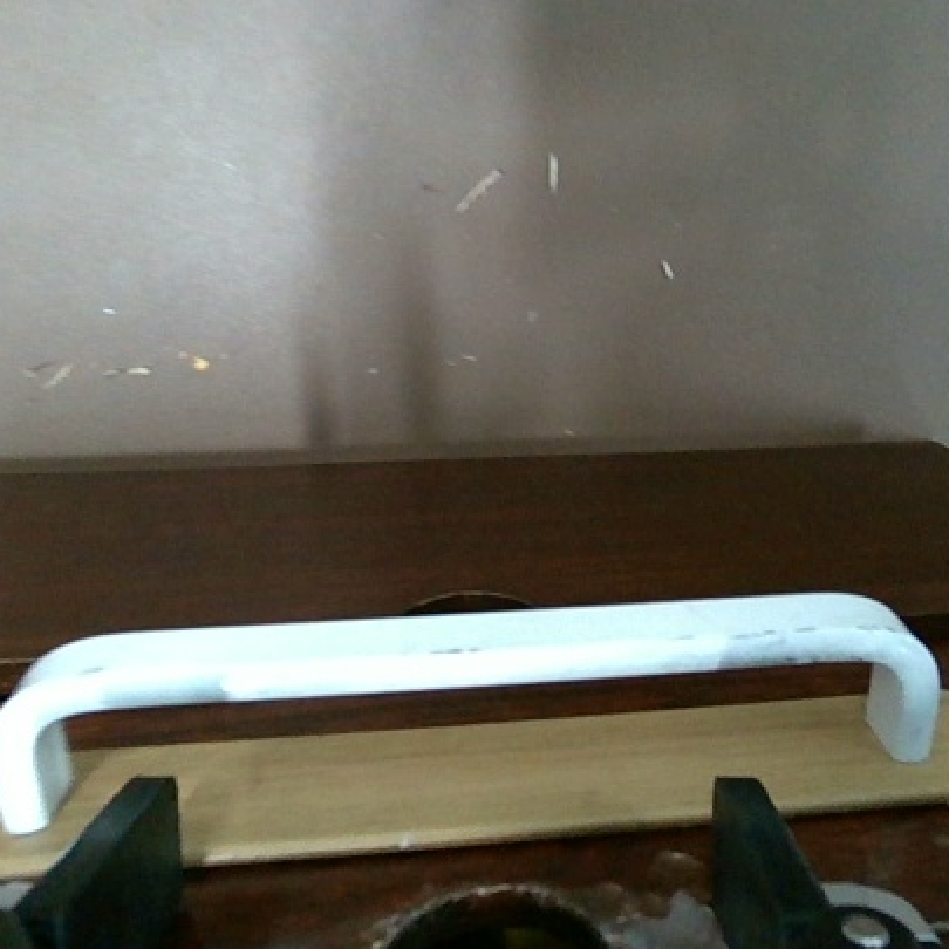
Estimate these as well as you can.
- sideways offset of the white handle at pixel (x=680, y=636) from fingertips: 4cm right
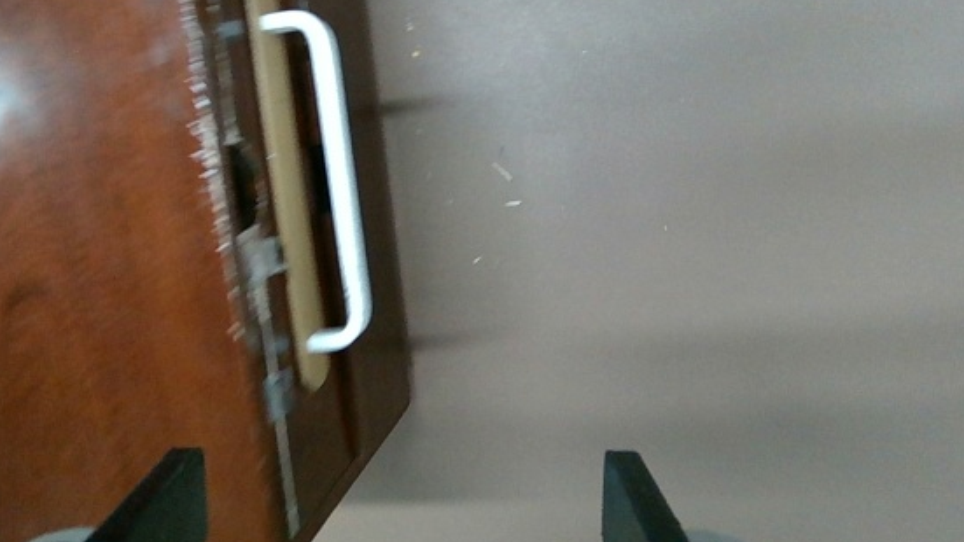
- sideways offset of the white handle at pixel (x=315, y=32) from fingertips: 5cm left
